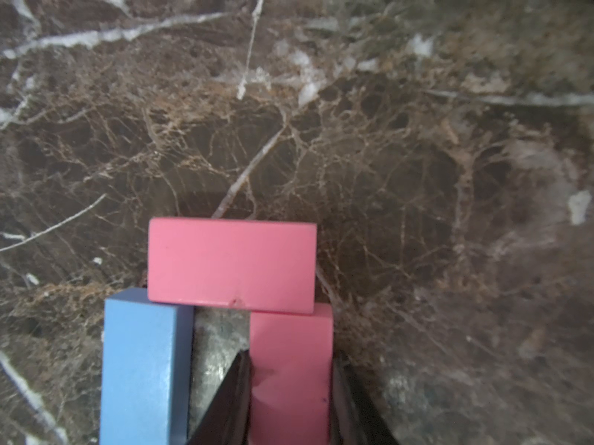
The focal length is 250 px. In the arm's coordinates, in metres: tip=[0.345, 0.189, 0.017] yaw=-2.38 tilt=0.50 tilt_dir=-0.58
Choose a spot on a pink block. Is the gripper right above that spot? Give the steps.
Pink block: at (290, 401)
Where the gripper would land: (290, 365)
Gap right in the picture ~ 0.001 m
Gap up in the picture ~ -0.006 m
Picture right, in the arm's axes = (cos(yaw), sin(yaw)) = (cos(-2.38), sin(-2.38)) = (-0.724, -0.690)
Picture up, in the arm's axes = (-sin(yaw), cos(yaw)) = (0.690, -0.724)
Move = gap right * picture right + gap up * picture up = 0.001 * (-0.724, -0.690) + (-0.006) * (0.690, -0.724) = (-0.005, 0.004) m
New position = tip + move = (0.345, 0.189) + (-0.005, 0.004) = (0.340, 0.193) m
Distance to move = sqrt((-0.005)**2 + 0.004**2) = 0.006 m
Lined up (within 0.02 m)? 0.006 < 0.02, so yes
